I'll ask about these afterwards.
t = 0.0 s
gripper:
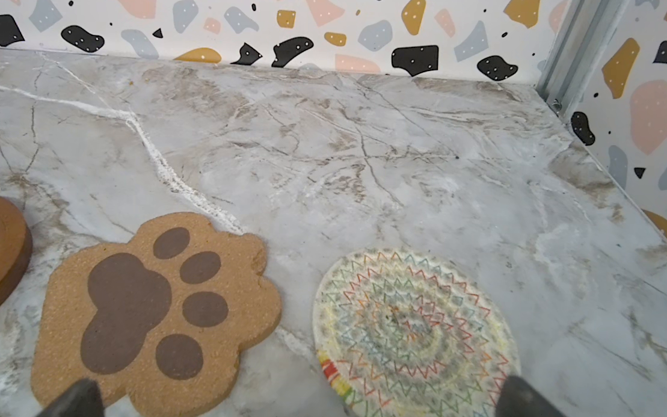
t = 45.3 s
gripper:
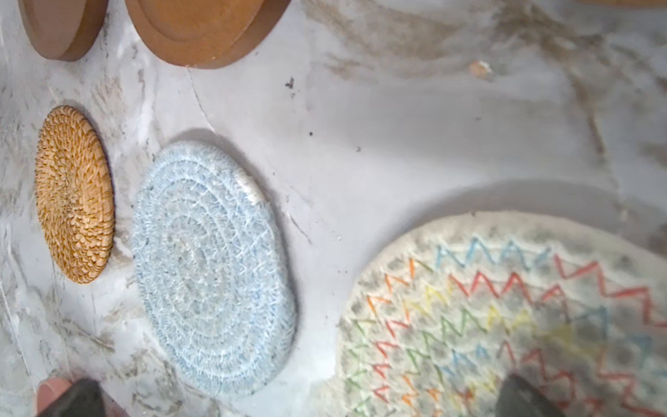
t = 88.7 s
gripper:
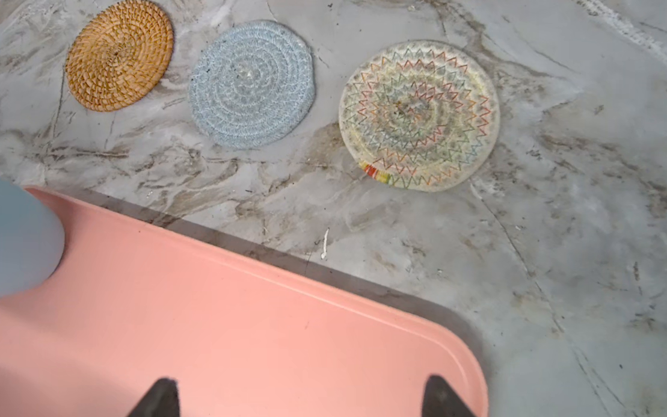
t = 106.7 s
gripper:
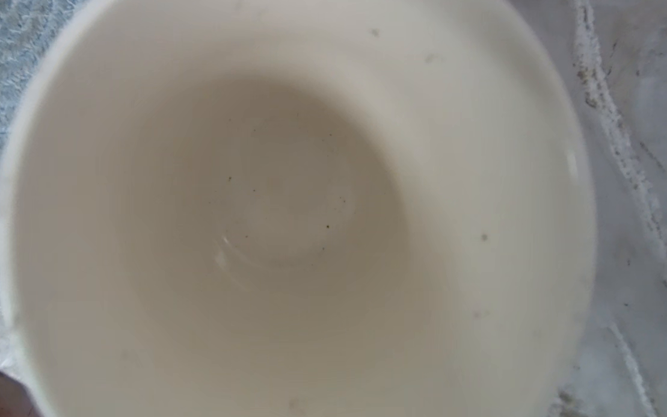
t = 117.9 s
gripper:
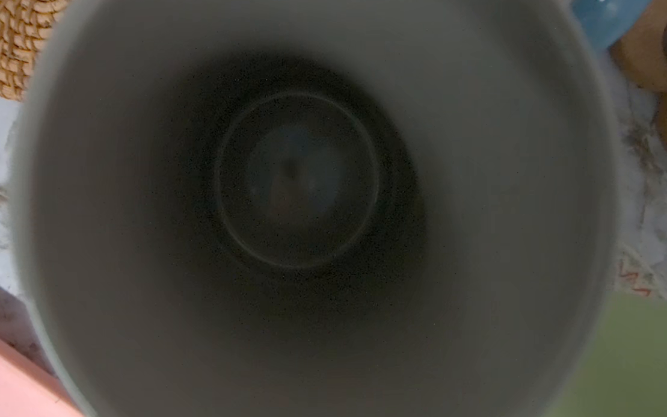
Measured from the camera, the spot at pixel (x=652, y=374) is 11 centimeters away.
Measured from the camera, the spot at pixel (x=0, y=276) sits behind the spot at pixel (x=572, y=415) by 3 centimeters.
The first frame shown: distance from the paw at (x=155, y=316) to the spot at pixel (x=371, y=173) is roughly 18 centimeters
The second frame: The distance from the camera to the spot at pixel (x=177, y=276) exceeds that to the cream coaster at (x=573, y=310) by 9 centimeters.
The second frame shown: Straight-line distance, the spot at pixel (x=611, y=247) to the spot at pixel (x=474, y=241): 3 centimeters.
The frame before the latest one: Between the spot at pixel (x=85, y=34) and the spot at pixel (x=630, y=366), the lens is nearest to the spot at pixel (x=85, y=34).
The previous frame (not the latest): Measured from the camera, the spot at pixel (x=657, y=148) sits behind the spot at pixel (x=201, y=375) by 11 centimeters.
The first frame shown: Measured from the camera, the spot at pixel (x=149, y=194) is 28 centimeters away.
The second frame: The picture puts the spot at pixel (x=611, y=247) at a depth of 9 centimeters.
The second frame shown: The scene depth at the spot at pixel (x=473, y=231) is 11 centimeters.
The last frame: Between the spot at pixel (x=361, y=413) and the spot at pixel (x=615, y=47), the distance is 19 centimeters.
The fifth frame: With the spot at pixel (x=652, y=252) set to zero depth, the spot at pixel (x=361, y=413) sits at -13 centimeters.
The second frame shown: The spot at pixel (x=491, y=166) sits 11 centimeters from the camera.
